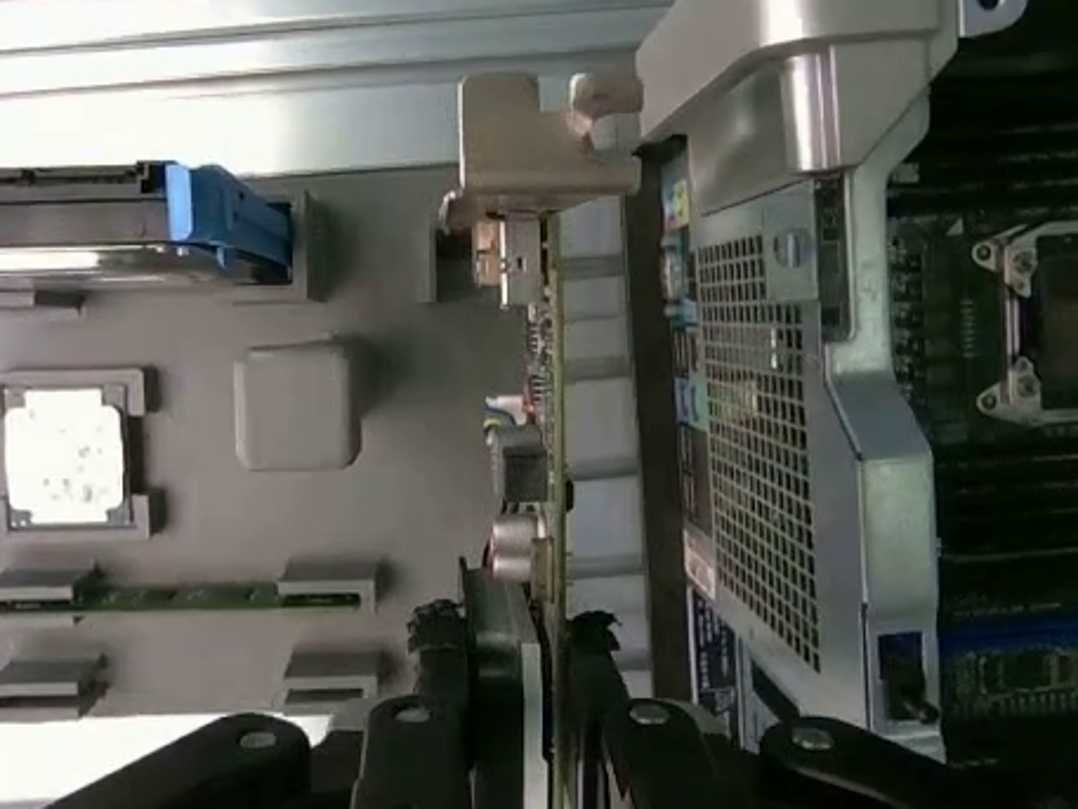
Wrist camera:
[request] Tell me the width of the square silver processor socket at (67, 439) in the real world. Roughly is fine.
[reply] about 5 cm
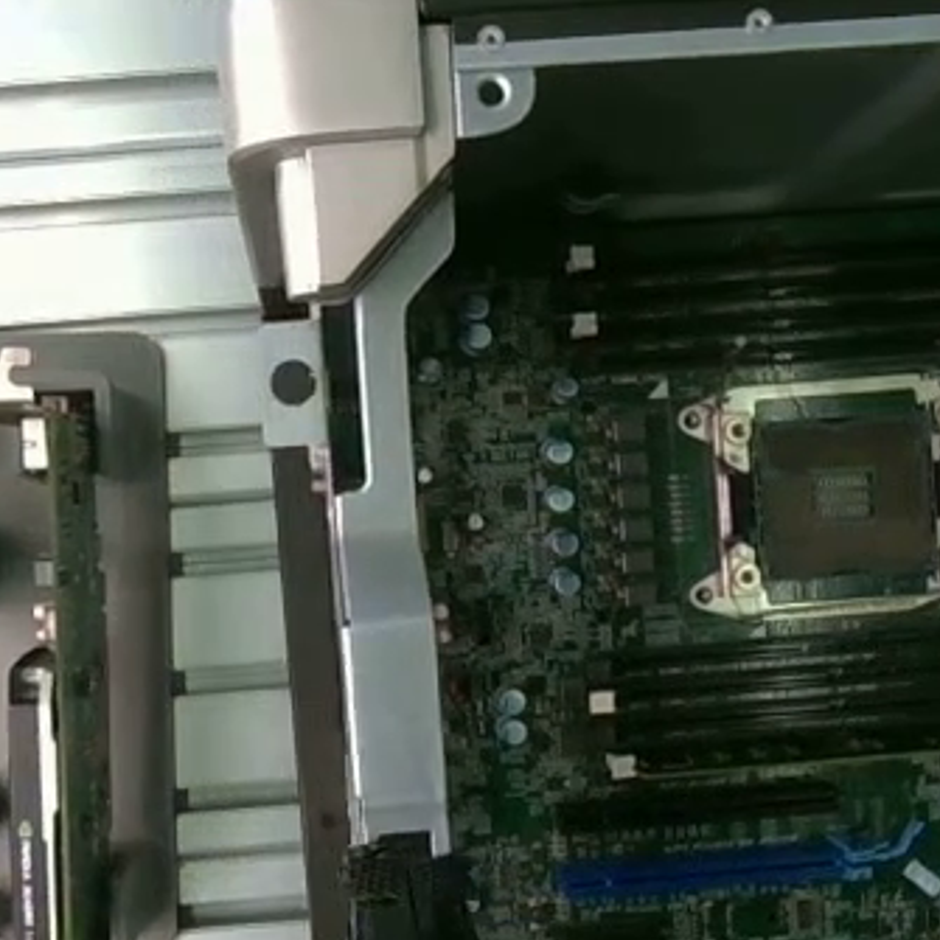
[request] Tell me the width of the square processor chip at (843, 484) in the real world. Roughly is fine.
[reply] about 6 cm
